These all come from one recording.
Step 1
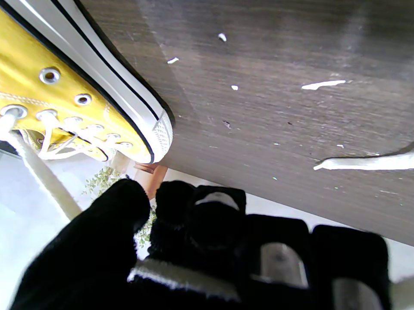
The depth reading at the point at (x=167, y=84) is 0.18 m.
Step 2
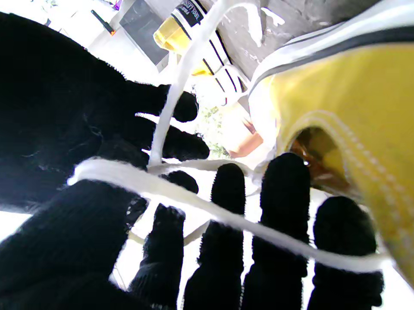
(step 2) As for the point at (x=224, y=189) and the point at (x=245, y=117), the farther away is the point at (x=245, y=117).
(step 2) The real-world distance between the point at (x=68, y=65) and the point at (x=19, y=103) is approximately 0.03 m.
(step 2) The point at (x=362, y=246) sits 0.07 m from the camera.
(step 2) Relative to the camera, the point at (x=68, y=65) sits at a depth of 0.14 m.
